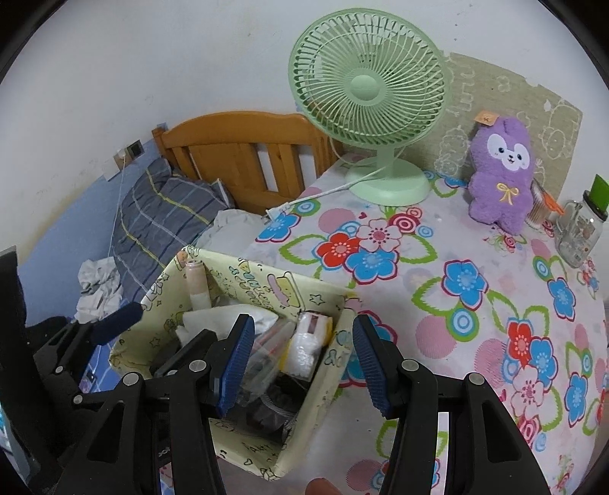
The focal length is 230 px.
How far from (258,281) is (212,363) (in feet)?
0.460

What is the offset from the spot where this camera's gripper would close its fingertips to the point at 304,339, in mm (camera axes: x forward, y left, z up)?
(26, 0, -17)

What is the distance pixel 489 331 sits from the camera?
0.690 ft

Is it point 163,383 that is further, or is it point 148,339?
point 148,339

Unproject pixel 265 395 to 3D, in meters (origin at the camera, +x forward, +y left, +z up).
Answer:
(0.167, 0.030, -0.109)

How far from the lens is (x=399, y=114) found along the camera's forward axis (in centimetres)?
23.3

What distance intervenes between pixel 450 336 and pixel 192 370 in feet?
0.863

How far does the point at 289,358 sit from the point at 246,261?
0.098 meters

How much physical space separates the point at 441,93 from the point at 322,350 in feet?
1.043

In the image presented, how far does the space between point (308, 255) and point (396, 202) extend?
185 millimetres

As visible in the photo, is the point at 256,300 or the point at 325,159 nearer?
the point at 256,300

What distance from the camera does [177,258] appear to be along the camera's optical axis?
23.1 cm

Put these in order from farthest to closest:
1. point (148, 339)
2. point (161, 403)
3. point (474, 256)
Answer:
point (474, 256), point (148, 339), point (161, 403)

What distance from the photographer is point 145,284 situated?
2.195 feet

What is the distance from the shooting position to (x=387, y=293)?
0.276 m

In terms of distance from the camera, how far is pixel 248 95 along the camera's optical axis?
0.541m

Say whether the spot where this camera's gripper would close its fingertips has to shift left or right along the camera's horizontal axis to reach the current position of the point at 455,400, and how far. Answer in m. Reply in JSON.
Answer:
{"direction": "right", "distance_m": 0.054}

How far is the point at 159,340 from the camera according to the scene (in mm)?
213

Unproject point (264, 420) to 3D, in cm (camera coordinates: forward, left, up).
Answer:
(16.4, 3.3, -13.6)

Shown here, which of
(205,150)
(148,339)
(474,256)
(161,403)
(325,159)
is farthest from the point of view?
(205,150)

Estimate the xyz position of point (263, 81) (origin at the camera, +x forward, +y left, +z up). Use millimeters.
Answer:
(487, 105, 479)

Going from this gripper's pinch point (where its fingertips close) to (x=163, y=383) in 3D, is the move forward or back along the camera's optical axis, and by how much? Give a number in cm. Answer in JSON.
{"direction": "back", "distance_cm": 6.1}

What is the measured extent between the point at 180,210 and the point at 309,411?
817 mm

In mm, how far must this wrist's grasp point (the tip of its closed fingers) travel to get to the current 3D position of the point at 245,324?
37

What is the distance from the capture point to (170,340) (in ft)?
0.745

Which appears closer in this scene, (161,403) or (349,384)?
(161,403)

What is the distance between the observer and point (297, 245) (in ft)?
1.159
